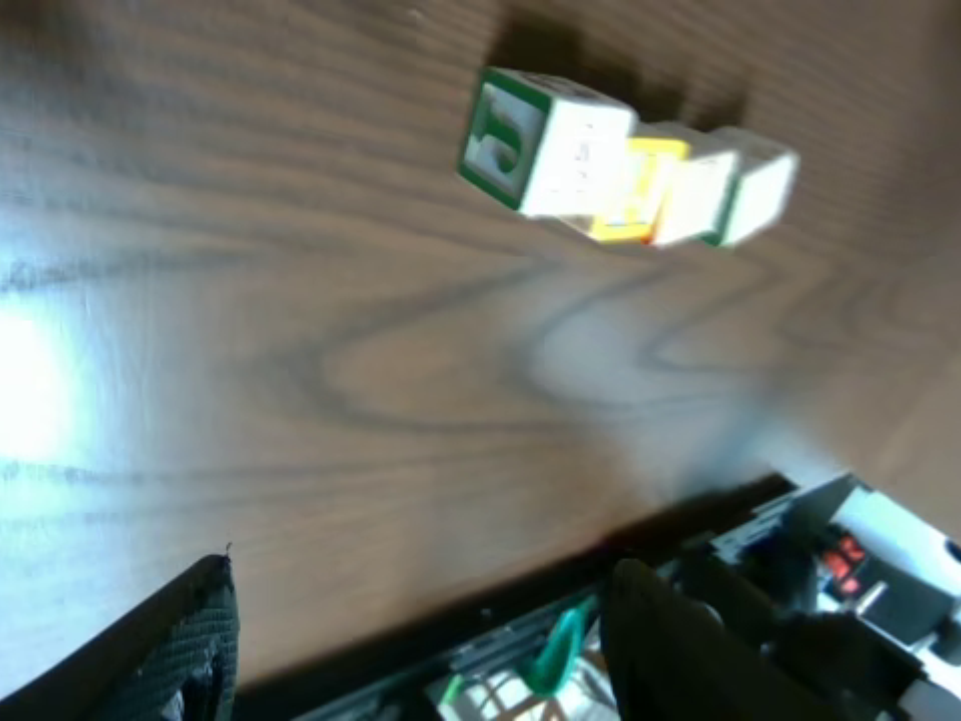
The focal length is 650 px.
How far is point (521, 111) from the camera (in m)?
0.161
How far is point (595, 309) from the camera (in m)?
0.270
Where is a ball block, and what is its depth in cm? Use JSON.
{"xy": [543, 151], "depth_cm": 15.8}
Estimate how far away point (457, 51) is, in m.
0.165
